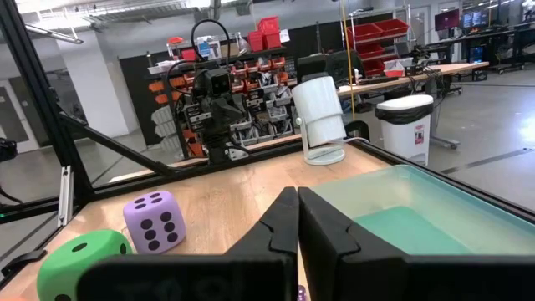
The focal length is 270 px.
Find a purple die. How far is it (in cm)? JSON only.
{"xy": [153, 214], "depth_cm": 41.3}
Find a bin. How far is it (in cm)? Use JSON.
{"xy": [404, 113], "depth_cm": 208.1}
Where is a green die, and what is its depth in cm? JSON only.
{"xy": [101, 243], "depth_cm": 33.9}
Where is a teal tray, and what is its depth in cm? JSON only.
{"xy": [431, 220], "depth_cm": 38.3}
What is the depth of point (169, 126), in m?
2.618
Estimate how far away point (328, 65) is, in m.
2.450
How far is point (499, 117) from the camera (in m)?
3.009
